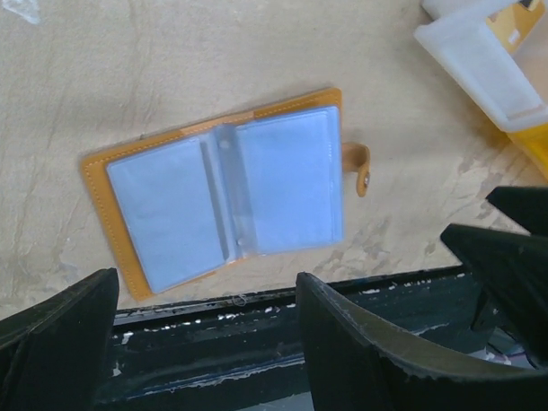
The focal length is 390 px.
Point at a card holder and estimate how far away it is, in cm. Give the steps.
Position in the image: (216, 193)
Edges: (104, 230), (339, 161)
Apparent size = sqrt((339 - 104)^2 + (230 - 161)^2) = 245 px
Real size: about 14.6 cm
Distance from the camera = focal length * real size / apparent size = 390 * 14.6 / 245 = 23.2 cm
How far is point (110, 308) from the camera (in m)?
0.14
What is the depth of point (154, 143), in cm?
21.1
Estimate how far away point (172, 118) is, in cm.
21.3
